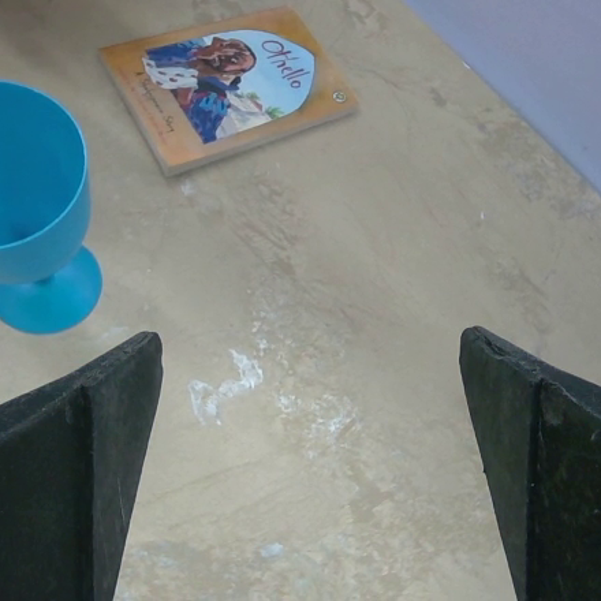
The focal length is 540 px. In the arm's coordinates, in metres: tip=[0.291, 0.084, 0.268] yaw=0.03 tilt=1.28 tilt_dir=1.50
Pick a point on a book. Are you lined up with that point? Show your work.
Book: pixel (226, 81)
Spot straight below the gripper: (196, 428)
Error right in the image: about 0.004 m
Error up in the image: about 0.296 m
Image right, in the arm's axes = (cos(yaw), sin(yaw)) = (cos(0.03), sin(0.03)) = (1.000, 0.030)
Image up, in the arm's axes = (-sin(yaw), cos(yaw)) = (-0.030, 1.000)
Move = error right * image right + error up * image up = 0.004 * (1.000, 0.030) + 0.296 * (-0.030, 1.000) = (-0.005, 0.296) m
New position = tip + move = (0.291, 0.084) + (-0.005, 0.296) = (0.286, 0.380) m
Length of the move = sqrt((-0.005)^2 + 0.296^2) = 0.296 m
Lined up (within 0.02 m)? 0.296 >= 0.02, so no
